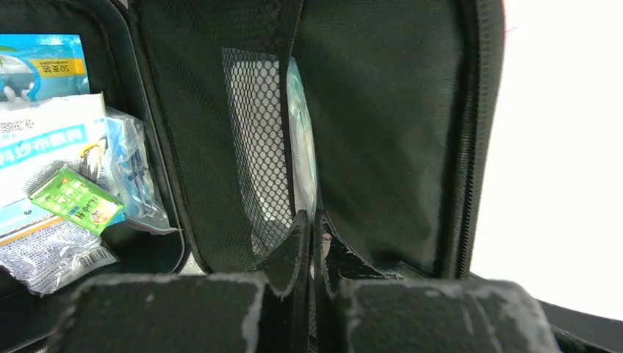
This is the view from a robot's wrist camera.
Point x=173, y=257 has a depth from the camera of 300 millimeters.
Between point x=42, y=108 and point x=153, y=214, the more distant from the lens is point x=153, y=214.
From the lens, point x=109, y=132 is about 268 millimeters away.
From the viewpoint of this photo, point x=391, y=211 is 148 millimeters away.
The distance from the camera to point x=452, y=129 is 114 millimeters.
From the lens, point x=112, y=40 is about 259 millimeters away.
